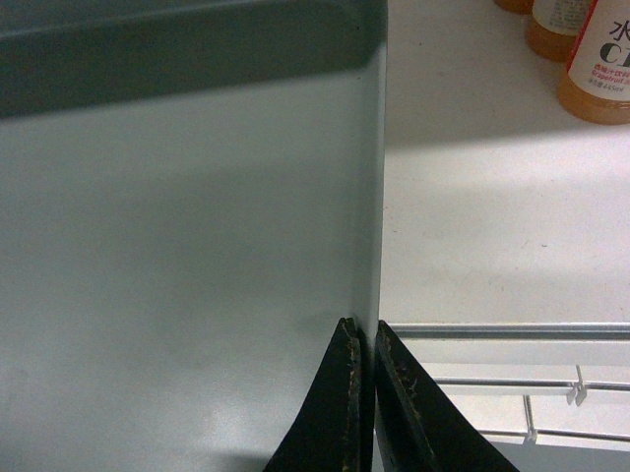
how far away is the point at <266, 237> from the point at <597, 66>
Report lengths in inches.
=> Approx. 9.5 inches
How much farther from the camera is the point at <266, 237> than the point at <370, 368>? Report lengths in inches.
=> Approx. 1.2 inches
What is the distance between the camera and the tray at <177, 246>? Report lengths in inches.
=> Approx. 4.8 inches
For my depth test, please say which of the point at <270, 166> and the point at <597, 66> is the farther object.
=> The point at <597, 66>
